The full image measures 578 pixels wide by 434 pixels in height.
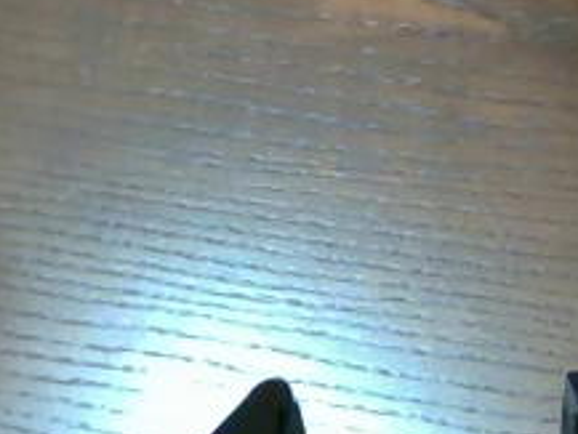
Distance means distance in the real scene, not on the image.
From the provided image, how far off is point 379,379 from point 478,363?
0.93 inches

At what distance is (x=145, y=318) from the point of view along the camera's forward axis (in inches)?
8.61

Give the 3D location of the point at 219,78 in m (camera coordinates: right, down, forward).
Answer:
(-0.015, -0.033, 0.206)

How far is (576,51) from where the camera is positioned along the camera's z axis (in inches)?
7.38

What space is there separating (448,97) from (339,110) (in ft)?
0.08

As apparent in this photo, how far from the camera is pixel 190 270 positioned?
214 mm

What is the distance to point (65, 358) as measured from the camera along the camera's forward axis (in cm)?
22.5

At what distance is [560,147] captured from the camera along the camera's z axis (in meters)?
0.19

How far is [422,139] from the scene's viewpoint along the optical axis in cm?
19.8

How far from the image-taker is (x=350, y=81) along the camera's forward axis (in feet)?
0.65

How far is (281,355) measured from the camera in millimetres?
213

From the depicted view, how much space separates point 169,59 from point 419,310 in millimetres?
83

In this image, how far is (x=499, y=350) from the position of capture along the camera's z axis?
0.20 meters

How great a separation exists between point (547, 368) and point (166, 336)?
0.09 metres

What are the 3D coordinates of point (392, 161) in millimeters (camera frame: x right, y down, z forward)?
(25, -13, 200)

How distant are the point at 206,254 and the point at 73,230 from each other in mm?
33

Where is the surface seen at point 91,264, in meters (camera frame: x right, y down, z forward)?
(-0.046, 0.011, 0.220)

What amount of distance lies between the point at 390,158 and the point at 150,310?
2.71 inches
